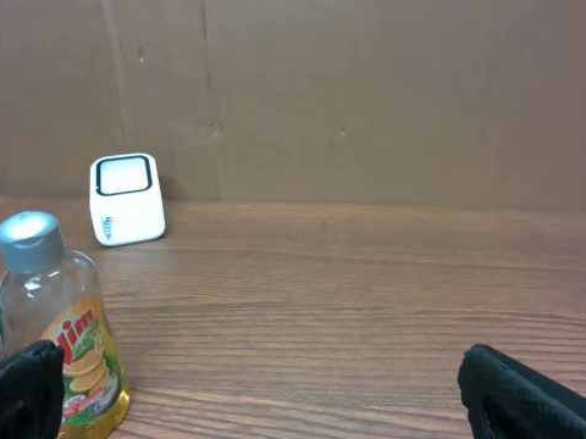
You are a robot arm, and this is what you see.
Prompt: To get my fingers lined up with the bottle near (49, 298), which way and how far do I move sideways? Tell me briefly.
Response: Roughly 129 mm left for the bottle near (49, 298).

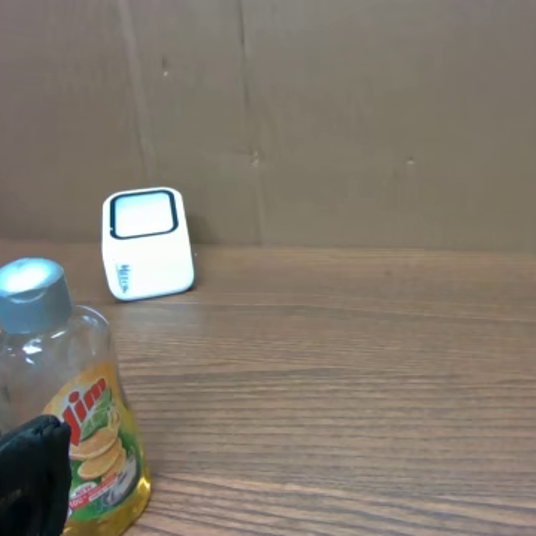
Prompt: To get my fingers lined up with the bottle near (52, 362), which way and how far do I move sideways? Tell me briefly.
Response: Roughly 129 mm left for the bottle near (52, 362).

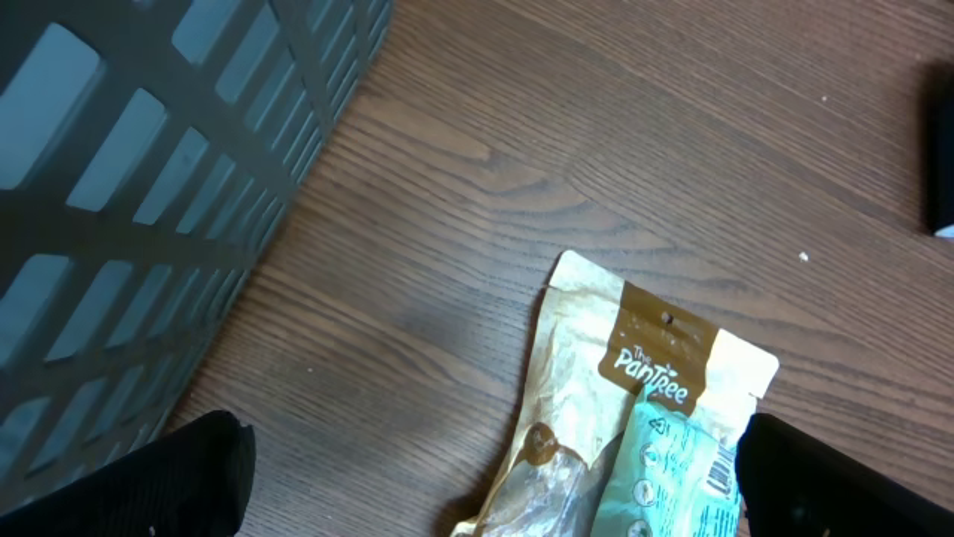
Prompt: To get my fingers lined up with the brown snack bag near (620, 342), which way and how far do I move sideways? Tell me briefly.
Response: Roughly 82 mm right for the brown snack bag.

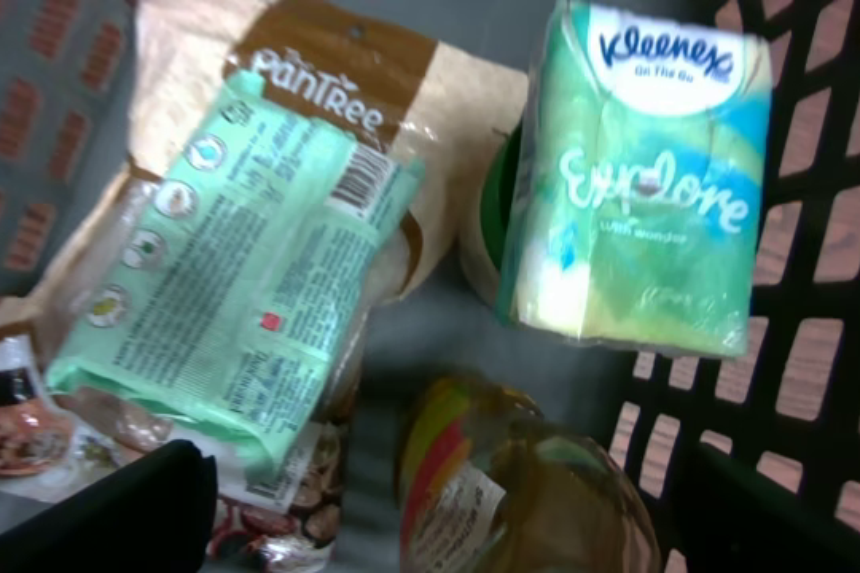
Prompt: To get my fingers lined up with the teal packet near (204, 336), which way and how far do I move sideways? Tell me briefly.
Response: Roughly 66 mm left for the teal packet near (204, 336).

